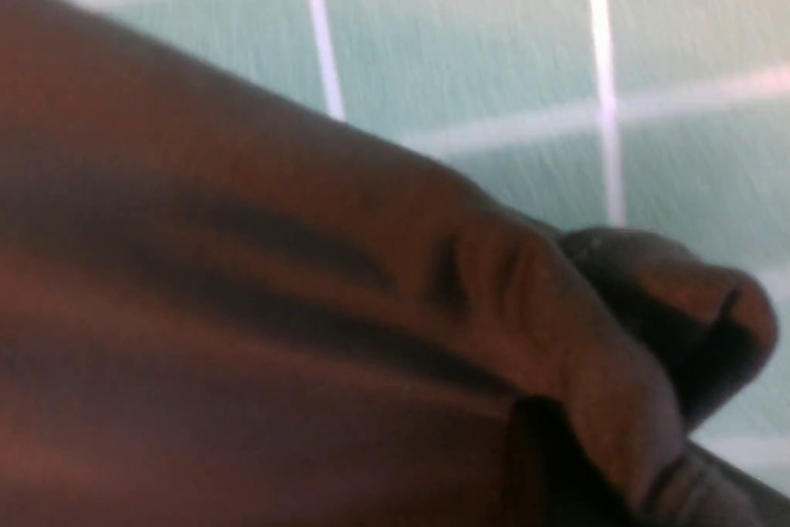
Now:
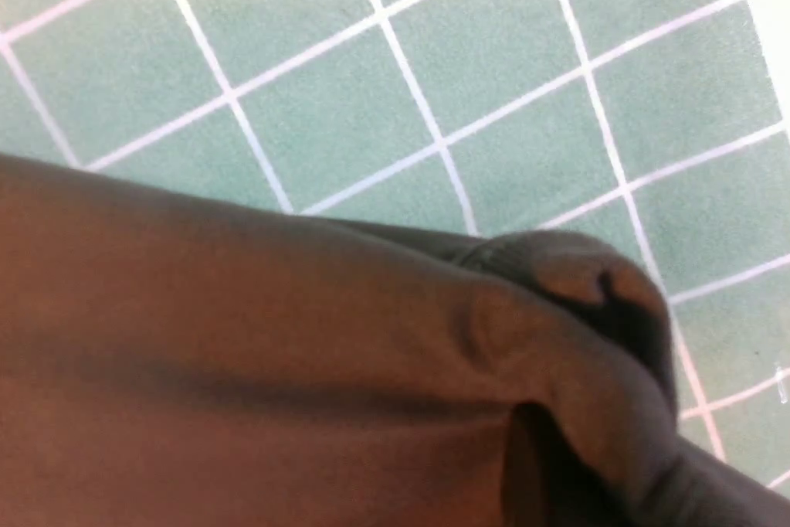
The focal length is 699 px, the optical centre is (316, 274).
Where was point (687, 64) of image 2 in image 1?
out of view
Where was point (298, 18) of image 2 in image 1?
out of view
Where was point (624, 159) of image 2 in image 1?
out of view
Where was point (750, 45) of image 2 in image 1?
out of view
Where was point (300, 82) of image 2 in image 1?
out of view
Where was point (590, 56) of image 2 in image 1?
out of view
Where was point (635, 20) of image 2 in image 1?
out of view
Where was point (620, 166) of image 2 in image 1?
out of view
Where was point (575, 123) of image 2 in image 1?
out of view
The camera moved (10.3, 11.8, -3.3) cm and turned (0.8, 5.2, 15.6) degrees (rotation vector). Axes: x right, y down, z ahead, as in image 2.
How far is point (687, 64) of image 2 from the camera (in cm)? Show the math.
Same point in image 1: out of view, so can't triangulate
Depth ≈ 19.7 cm
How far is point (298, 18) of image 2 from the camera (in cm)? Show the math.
Same point in image 1: out of view, so can't triangulate
Depth ≈ 18.2 cm
